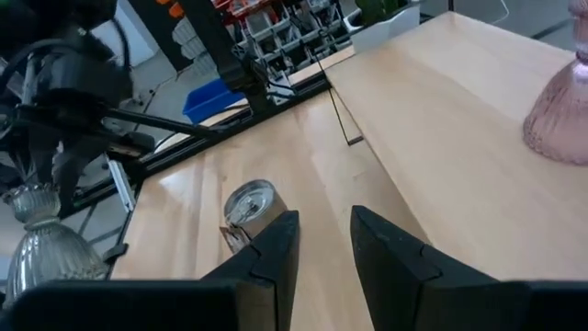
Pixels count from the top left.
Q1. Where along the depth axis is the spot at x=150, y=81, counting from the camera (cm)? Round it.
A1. Around 480 centimeters.

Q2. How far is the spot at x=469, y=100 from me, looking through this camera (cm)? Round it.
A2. Depth: 27 centimeters.

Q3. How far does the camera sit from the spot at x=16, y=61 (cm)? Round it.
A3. It's about 28 centimeters away.

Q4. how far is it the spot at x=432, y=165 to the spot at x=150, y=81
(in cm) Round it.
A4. ~538 centimeters

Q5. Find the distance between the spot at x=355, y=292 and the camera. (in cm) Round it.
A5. Maybe 34 centimeters.

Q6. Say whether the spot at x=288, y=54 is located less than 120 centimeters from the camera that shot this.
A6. no

